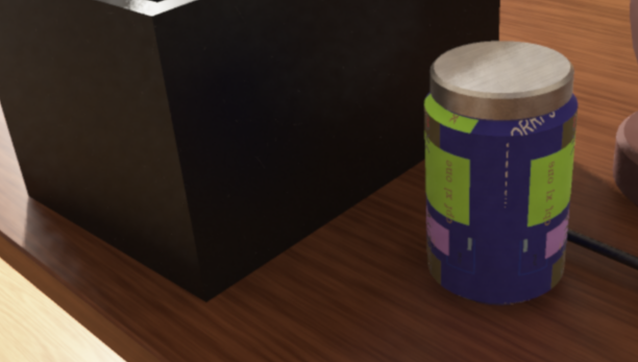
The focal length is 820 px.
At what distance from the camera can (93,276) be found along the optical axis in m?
0.503

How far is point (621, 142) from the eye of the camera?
526 mm

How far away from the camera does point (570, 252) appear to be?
48.4 centimetres

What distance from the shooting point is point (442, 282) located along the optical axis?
1.494 ft

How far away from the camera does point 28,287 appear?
74.24 inches

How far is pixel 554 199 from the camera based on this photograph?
0.416 m

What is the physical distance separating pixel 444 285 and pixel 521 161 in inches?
3.67

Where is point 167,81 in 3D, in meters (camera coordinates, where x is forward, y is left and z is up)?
(0.405, 0.074, 0.048)

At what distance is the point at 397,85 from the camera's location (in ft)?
1.785

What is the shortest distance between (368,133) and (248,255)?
0.382ft

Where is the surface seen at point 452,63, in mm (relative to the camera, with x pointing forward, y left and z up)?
(420, -68, 60)

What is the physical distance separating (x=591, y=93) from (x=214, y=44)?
0.370 meters

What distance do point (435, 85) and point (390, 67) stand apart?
0.420 feet

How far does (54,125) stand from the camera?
20.21 inches

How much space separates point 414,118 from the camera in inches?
22.44

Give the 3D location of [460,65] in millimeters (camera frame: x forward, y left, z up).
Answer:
(417, -72, 59)
